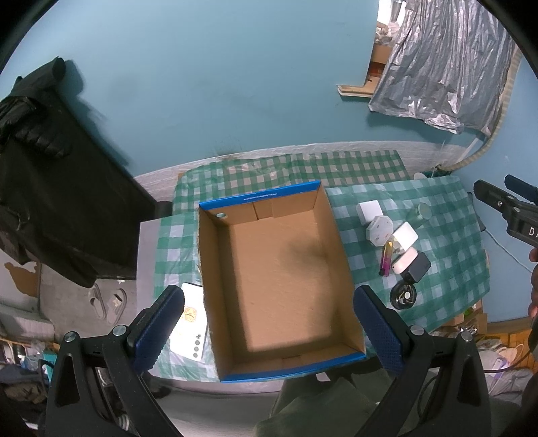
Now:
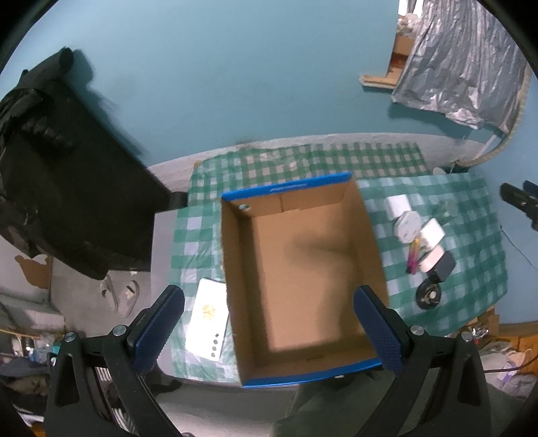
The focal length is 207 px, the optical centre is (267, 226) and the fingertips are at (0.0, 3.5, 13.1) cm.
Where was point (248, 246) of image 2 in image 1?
[226, 252]
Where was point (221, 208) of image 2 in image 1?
[199, 216]
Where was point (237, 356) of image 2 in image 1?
[215, 355]
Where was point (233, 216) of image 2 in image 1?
[211, 224]
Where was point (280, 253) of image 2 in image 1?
[256, 258]
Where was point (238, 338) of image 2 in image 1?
[215, 338]
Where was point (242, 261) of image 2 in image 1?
[220, 266]
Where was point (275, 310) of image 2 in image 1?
[252, 312]
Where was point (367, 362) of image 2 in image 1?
[339, 360]
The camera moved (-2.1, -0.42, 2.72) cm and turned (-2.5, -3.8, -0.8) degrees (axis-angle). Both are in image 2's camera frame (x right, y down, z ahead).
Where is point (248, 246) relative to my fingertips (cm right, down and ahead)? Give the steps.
Match in image 1: (226, 252)
Lens distortion: small
With the camera's turn undone = (226, 252) rotated by (2.5, 3.8, 0.8) degrees = (240, 242)
Parallax in x = 240 − 248 = -8 px, too small to triangulate
Depth by eye ≈ 39.7 cm
Right of the camera = (x − centre x) × depth / focal length = (248 − 267) × 39.7 / 207 = -3.6 cm
Down from the camera = (y − centre y) × depth / focal length = (246 − 226) × 39.7 / 207 = 3.8 cm
From the fingertips = (right, down, depth) − fingertips = (-3.6, 3.8, 39.7) − (0.0, 3.5, 13.1) = (-3.6, 0.3, 26.6) cm
Would the fingertips close on that exact spot? no
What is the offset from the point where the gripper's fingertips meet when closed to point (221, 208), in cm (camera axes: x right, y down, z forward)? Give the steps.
Match in image 1: (199, 216)
Lens distortion: small
With the camera's turn undone = (199, 216) rotated by (2.5, 3.8, 0.8) degrees = (214, 206)
Parallax in x = 214 − 221 = -7 px, too small to triangulate
Depth by eye ≈ 31.8 cm
Right of the camera ≈ -7.2 cm
Down from the camera ≈ -2.9 cm
From the fingertips = (right, down, depth) − fingertips = (-7.2, -2.9, 31.8) − (0.0, 3.5, 13.1) = (-7.2, -6.4, 18.7) cm
Would the fingertips close on that exact spot? no
